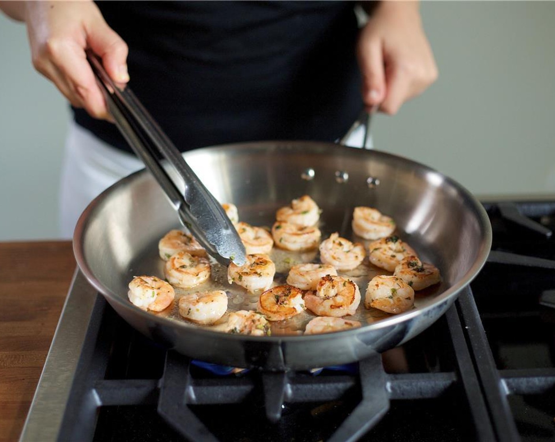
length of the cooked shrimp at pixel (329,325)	4 cm
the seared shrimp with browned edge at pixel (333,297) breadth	4 cm
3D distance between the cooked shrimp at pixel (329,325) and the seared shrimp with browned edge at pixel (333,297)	4 cm
